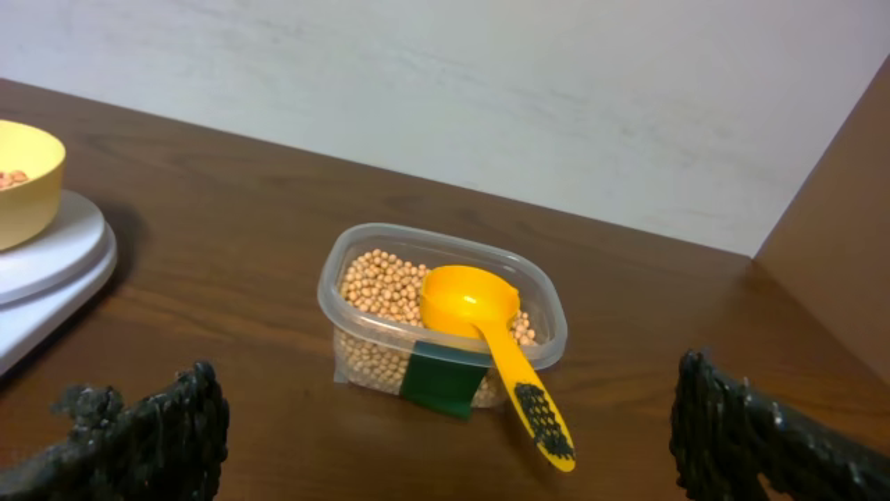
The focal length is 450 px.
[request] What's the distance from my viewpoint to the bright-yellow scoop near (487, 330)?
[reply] 0.266 m
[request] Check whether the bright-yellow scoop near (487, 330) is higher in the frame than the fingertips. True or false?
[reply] True
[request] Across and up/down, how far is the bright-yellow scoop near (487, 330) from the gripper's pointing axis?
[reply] 0.026 m to the right / 0.084 m down
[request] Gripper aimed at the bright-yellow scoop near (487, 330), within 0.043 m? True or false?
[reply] False
